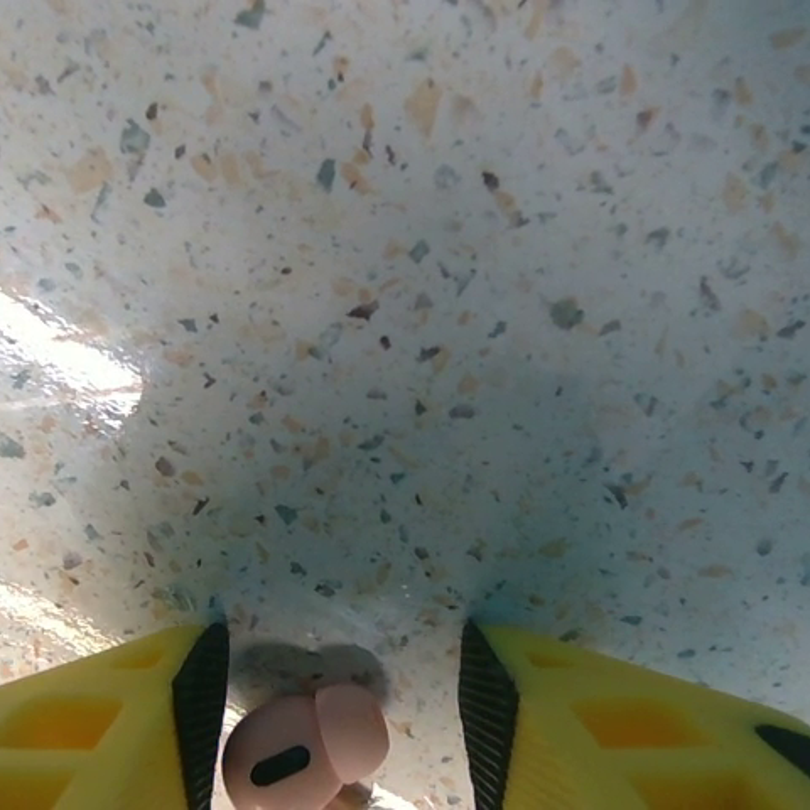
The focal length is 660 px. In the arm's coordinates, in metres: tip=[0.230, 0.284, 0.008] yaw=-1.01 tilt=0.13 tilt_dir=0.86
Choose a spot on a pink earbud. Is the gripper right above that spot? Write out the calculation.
Pink earbud: pixel (291, 755)
Going straight down, the gripper lands at: (339, 657)
Gap right in the picture ≈ -0.006 m
Gap up in the picture ≈ -0.006 m
Picture right, in the arm's axes = (cos(yaw), sin(yaw)) = (cos(-1.01), sin(-1.01)) = (0.532, -0.847)
Picture up, in the arm's axes = (-sin(yaw), cos(yaw)) = (0.847, 0.532)
Move = gap right * picture right + gap up * picture up = -0.006 * (0.532, -0.847) + (-0.006) * (0.847, 0.532) = (-0.008, 0.002) m
New position = tip + move = (0.230, 0.284) + (-0.008, 0.002) = (0.222, 0.286) m
Distance to move = sqrt((-0.008)^2 + 0.002^2) = 0.008 m
Lined up (within 0.02 m)? 0.008 < 0.02, so yes
